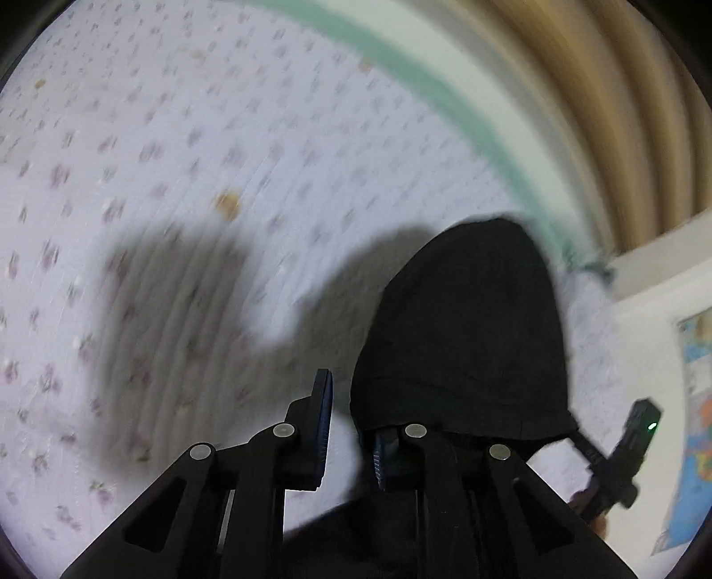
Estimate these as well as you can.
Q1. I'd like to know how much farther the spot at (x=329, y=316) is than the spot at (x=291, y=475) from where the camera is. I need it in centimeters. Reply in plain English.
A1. About 12.2 cm further away.

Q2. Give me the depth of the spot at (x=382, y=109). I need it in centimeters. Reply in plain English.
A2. Maybe 27.5 cm.

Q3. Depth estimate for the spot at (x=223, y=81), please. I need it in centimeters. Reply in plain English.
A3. Its depth is about 17.0 cm.

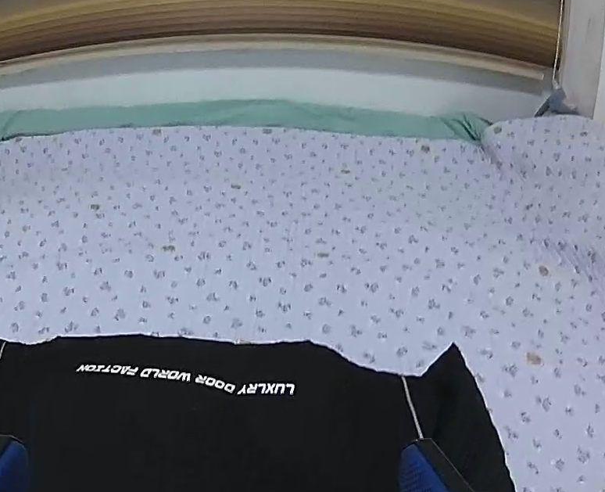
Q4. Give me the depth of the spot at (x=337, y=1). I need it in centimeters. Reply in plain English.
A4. Maybe 96.3 cm.

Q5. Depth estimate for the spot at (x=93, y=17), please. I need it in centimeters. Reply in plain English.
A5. Its depth is about 94.5 cm.

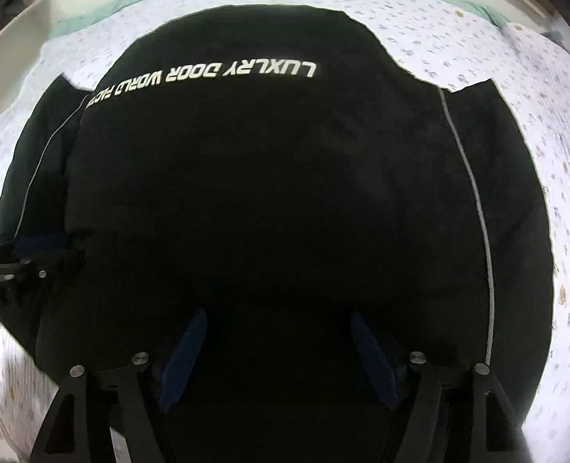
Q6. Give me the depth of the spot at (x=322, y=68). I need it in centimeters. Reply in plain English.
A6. Maybe 13.3 cm.

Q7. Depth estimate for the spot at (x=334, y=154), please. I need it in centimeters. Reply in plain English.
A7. Its depth is about 12.3 cm.

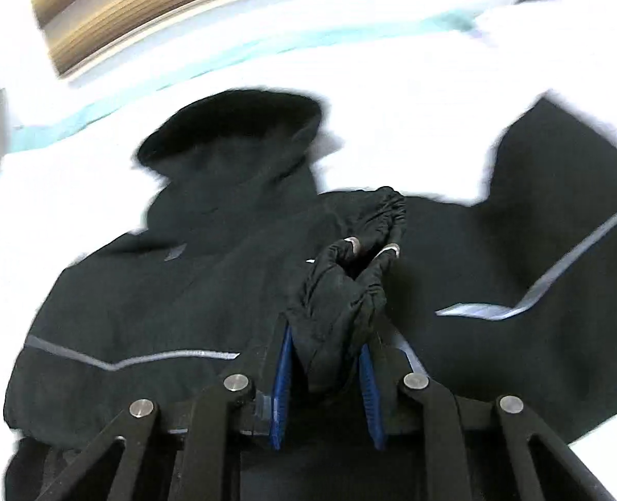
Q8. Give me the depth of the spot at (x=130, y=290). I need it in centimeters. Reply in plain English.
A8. Maybe 30.5 cm.

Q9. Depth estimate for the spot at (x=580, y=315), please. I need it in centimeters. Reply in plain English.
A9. Its depth is about 12.6 cm.

